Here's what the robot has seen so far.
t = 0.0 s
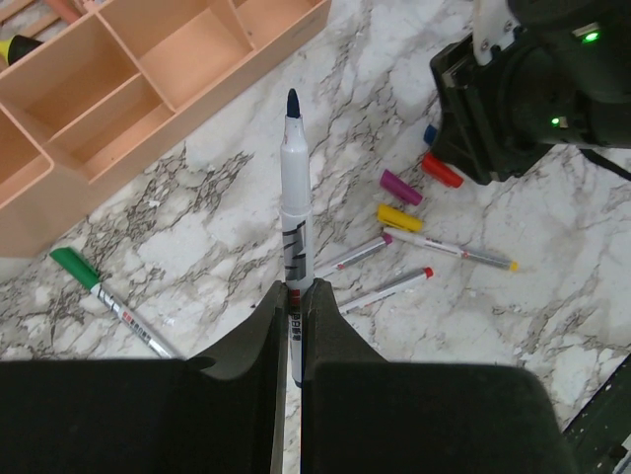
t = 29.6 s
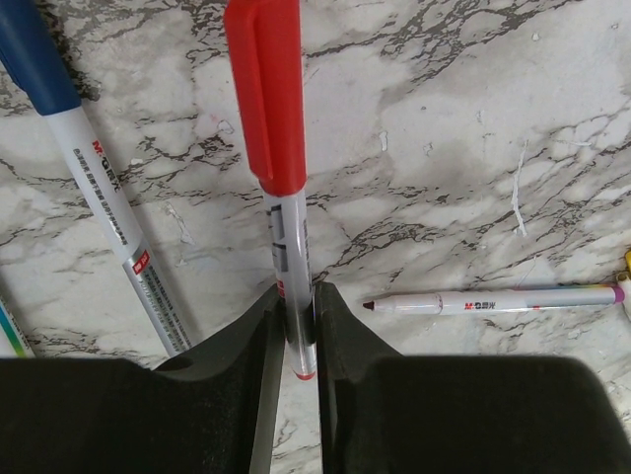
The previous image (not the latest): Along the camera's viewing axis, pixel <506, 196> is 36.2 centimetres out.
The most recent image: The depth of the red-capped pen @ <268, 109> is 6.7 centimetres.
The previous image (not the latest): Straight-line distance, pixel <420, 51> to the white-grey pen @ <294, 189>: 31.5 centimetres.
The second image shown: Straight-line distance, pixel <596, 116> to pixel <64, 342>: 21.5 centimetres.
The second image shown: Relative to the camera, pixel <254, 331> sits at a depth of 9.4 centimetres.
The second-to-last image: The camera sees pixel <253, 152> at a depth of 33.3 centimetres.
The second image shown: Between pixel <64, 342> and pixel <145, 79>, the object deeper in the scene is pixel <64, 342>.
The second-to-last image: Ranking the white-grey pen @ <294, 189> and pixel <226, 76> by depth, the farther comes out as pixel <226, 76>.
